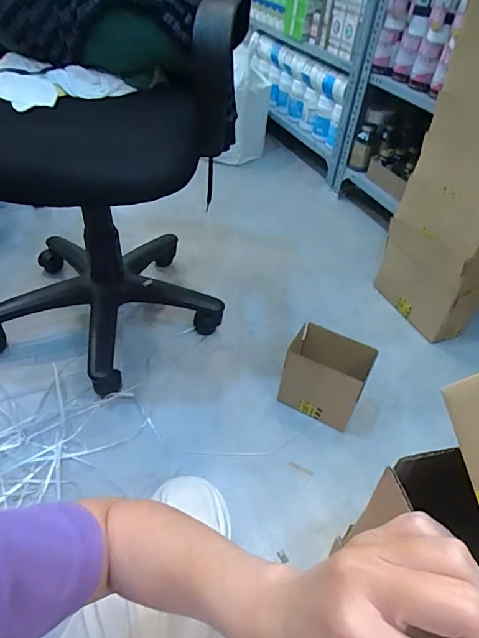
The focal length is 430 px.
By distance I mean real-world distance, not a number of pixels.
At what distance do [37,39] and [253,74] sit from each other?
3.189 ft

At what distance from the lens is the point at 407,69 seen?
4.019 ft

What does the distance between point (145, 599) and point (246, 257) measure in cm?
108.3

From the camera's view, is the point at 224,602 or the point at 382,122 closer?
the point at 224,602

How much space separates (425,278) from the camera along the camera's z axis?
1051mm

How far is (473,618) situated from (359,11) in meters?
1.580

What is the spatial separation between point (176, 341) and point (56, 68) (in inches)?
23.28

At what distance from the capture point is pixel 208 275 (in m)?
1.227

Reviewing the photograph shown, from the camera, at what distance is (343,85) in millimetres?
1439

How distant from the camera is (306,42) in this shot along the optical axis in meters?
1.552

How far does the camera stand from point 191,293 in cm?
100.0

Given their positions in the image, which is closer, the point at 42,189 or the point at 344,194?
the point at 42,189

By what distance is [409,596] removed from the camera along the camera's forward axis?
0.161 meters

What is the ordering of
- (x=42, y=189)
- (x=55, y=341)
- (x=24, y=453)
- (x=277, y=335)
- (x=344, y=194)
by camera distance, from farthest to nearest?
(x=344, y=194), (x=277, y=335), (x=55, y=341), (x=24, y=453), (x=42, y=189)

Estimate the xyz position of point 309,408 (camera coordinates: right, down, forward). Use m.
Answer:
(0.144, 0.183, 0.888)

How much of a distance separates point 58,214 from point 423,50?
1.107 metres

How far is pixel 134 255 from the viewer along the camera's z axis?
42.61 inches

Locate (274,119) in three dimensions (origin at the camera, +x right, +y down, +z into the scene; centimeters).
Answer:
(14.6, -83.2, 179.9)

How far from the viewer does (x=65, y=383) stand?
917mm

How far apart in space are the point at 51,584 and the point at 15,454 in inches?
23.00

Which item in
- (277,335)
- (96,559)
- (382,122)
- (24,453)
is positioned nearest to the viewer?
(96,559)

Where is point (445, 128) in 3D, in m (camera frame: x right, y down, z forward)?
(0.450, -0.416, 0.944)
